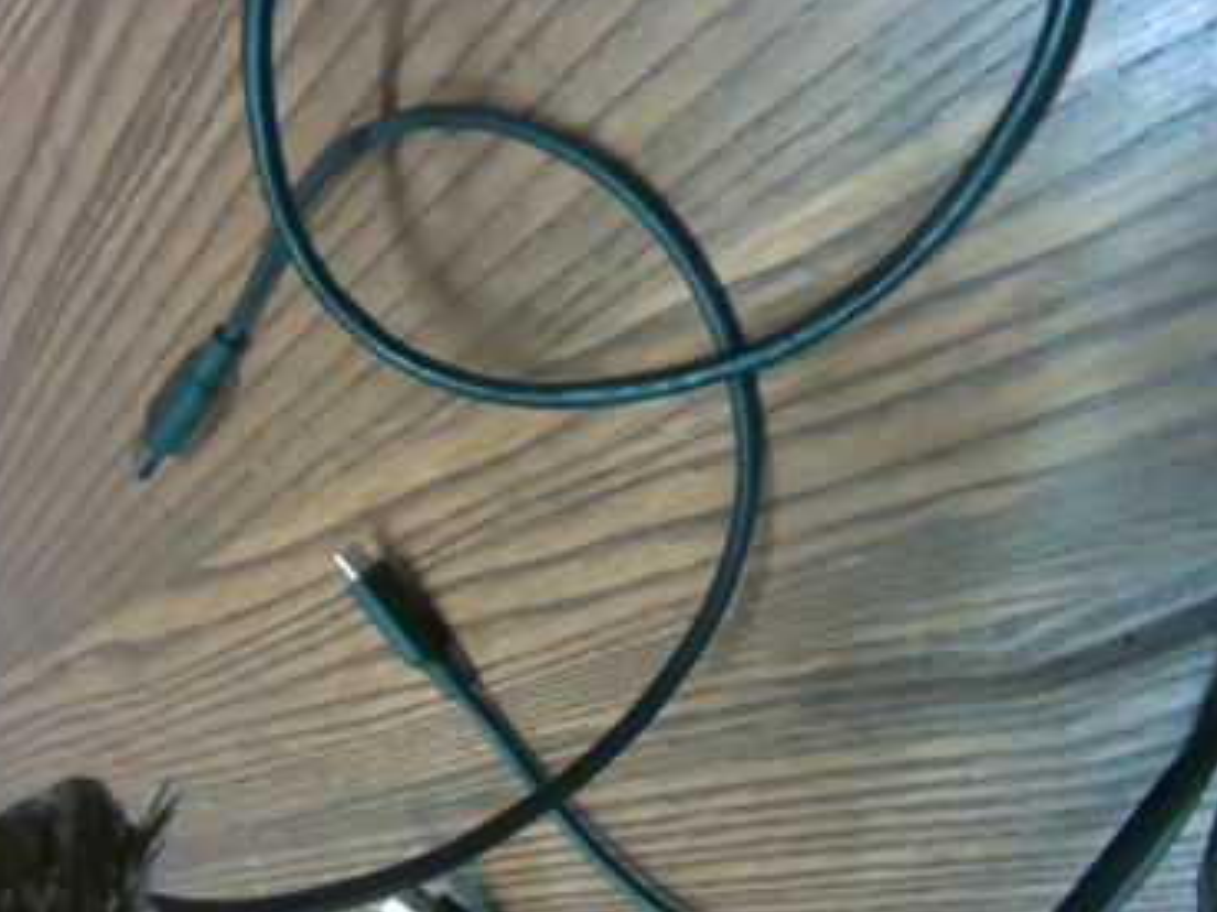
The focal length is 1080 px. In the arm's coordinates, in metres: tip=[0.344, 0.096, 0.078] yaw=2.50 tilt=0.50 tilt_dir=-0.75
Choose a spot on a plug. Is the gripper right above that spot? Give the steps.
Plug: pixel (183, 404)
Going straight down, the gripper lands at: (959, 487)
Gap right in the picture ~ -0.176 m
Gap up in the picture ~ -0.014 m (as if seen from straight overhead; perspective puts the point's pixel above the landing spot)
Picture right, in the arm's axes = (cos(yaw), sin(yaw)) = (cos(2.50), sin(2.50)) = (-0.801, 0.598)
Picture up, in the arm's axes = (-sin(yaw), cos(yaw)) = (-0.598, -0.801)
Move = gap right * picture right + gap up * picture up = -0.176 * (-0.801, 0.598) + (-0.014) * (-0.598, -0.801) = (0.149, -0.094) m
New position = tip + move = (0.344, 0.096) + (0.149, -0.094) = (0.493, 0.002) m
Distance to move = sqrt(0.149**2 + (-0.094)**2) = 0.176 m
Lined up (within 0.02 m)? 0.176 >= 0.02, so no
